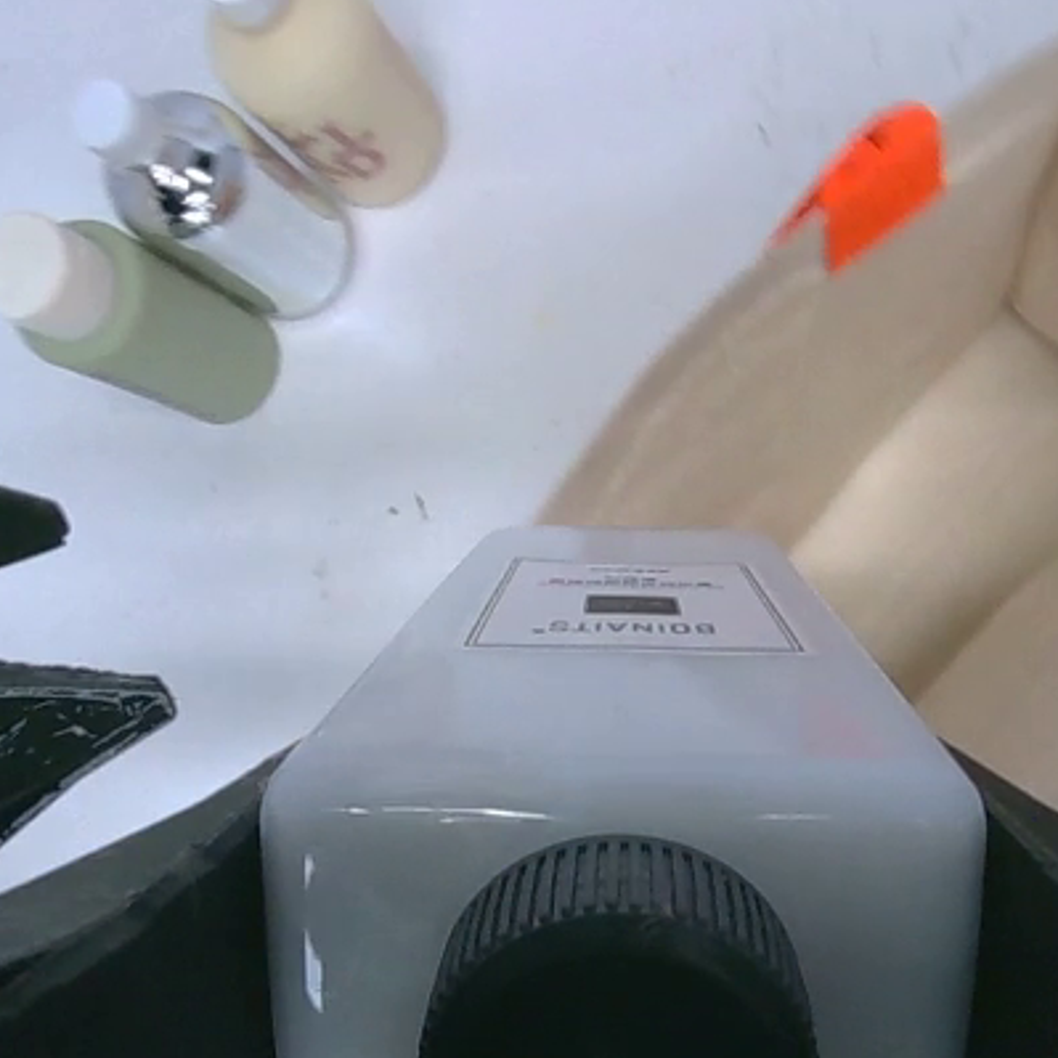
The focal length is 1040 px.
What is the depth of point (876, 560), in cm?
50.6
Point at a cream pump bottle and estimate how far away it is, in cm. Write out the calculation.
Position in the image: (324, 83)
Endpoints: (267, 123), (393, 35)
Apparent size = √((393 - 267)² + (123 - 35)²) = 154 px
Real size ≈ 7.2 cm
Depth = focal length · real size / apparent size = 1040 · 7.2 / 154 = 48.6 cm
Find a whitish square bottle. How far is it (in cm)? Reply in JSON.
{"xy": [629, 693], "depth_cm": 11.9}
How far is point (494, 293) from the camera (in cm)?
55.6
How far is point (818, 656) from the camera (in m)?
0.137
